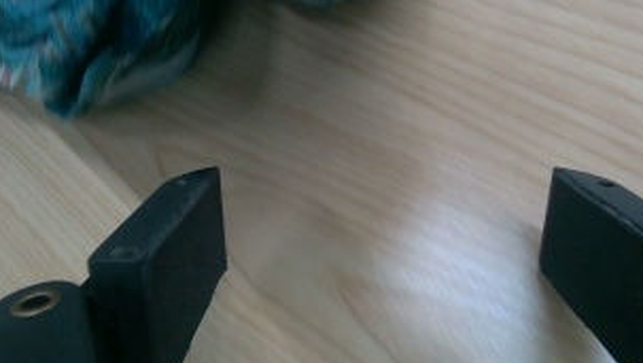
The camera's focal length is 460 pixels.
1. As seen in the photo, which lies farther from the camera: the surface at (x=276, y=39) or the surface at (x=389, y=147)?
surface at (x=276, y=39)
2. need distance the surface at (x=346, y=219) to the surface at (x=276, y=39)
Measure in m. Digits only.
0.072
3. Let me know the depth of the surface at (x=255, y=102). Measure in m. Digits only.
0.142
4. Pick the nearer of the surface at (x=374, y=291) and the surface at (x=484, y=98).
surface at (x=374, y=291)
